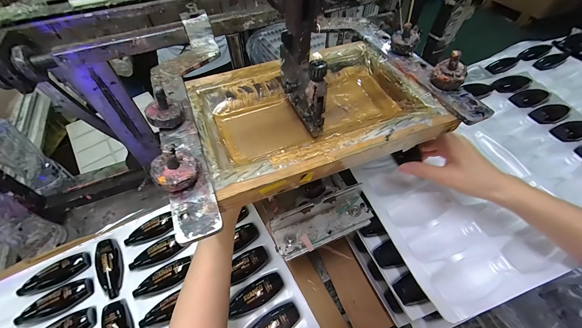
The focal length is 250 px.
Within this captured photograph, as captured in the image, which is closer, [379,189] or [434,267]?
[434,267]

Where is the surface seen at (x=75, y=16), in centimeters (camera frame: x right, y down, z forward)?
(-25.1, -17.1, 29.5)

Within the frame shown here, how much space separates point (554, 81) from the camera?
749mm

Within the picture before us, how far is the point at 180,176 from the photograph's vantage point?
0.185m

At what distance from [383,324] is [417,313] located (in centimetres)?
7.9

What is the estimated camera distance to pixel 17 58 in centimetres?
26.3

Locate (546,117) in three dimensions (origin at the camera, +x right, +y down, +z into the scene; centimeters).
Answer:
(52.5, -9.6, 52.1)

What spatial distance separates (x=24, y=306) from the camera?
1.360 feet

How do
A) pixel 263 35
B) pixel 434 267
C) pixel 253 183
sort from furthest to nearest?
pixel 263 35
pixel 434 267
pixel 253 183

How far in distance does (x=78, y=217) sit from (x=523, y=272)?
0.781 meters

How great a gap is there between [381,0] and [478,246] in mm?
392

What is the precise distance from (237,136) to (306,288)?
308mm

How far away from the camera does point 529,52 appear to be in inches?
30.23

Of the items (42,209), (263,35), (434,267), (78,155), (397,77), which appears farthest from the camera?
(263,35)

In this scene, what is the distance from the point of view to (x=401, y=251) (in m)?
0.321

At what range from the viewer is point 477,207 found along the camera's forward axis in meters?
0.378

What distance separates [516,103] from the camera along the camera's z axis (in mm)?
549

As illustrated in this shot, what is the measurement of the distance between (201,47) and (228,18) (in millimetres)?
51

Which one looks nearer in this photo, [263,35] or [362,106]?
[362,106]

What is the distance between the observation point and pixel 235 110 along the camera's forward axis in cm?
28.5

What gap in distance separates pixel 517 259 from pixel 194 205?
411 millimetres

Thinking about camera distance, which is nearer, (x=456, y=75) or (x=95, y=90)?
(x=456, y=75)

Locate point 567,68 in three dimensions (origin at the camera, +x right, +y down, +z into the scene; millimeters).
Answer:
(786, -272, 720)
